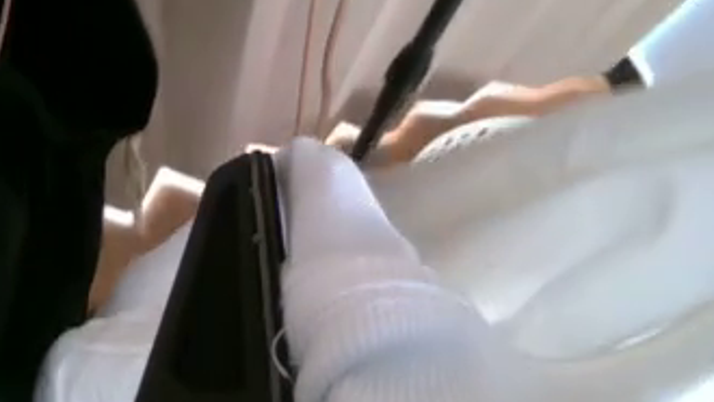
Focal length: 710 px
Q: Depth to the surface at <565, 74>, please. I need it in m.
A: around 1.77 m
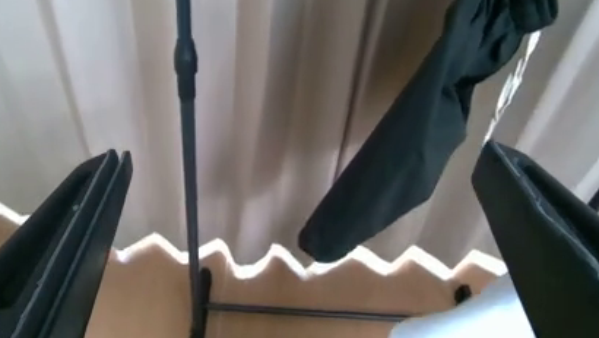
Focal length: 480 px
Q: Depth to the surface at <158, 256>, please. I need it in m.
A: around 1.48 m
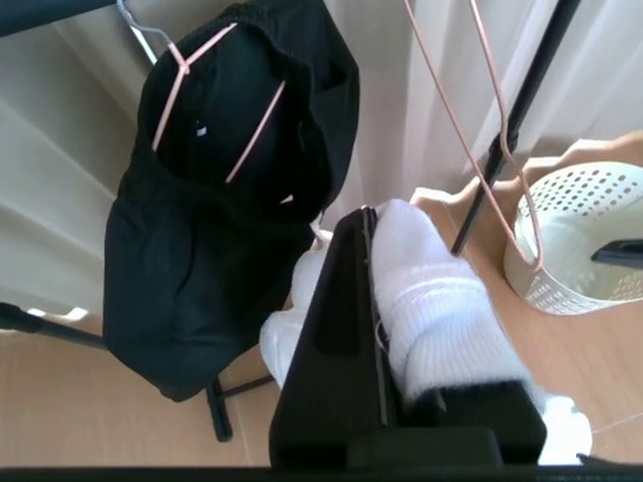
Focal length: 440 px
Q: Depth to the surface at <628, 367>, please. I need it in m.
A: around 1.23 m
